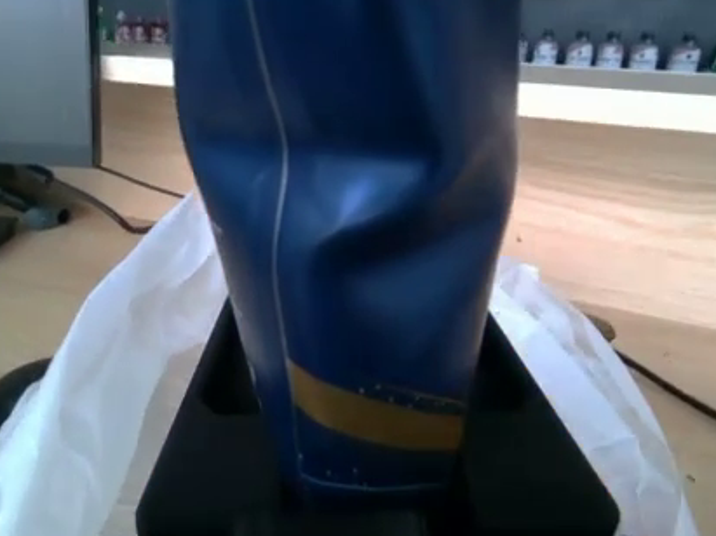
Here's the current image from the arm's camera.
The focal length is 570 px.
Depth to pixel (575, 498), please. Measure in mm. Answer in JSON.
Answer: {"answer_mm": 69}
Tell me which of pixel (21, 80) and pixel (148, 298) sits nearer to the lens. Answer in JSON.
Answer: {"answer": "pixel (148, 298)"}
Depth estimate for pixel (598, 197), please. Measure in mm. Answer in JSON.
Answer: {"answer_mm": 424}
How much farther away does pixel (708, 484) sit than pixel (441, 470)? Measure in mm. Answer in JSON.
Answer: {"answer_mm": 237}
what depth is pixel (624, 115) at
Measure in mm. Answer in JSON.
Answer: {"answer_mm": 320}
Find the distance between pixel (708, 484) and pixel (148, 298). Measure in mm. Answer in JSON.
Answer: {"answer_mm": 288}
